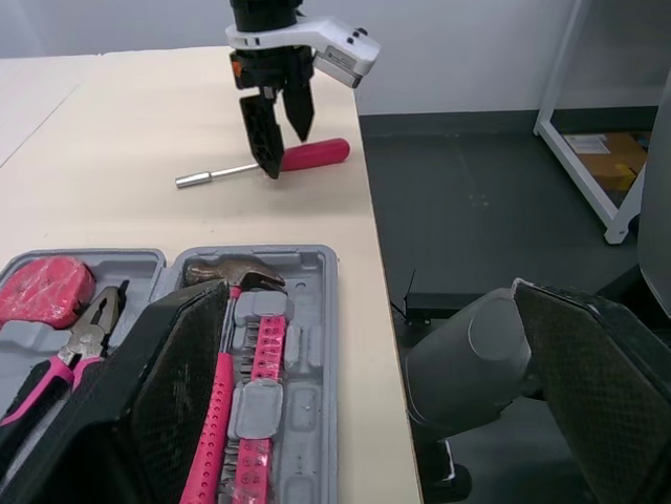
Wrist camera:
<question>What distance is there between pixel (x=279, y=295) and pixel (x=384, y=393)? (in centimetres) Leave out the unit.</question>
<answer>9.3</answer>
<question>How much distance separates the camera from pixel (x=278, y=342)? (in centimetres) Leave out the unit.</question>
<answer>25.6</answer>
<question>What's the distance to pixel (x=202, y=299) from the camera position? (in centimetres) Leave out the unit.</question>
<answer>8.4</answer>
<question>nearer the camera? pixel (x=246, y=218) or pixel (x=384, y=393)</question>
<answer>pixel (x=384, y=393)</answer>
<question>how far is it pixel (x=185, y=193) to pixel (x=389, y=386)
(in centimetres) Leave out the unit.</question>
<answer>26.7</answer>
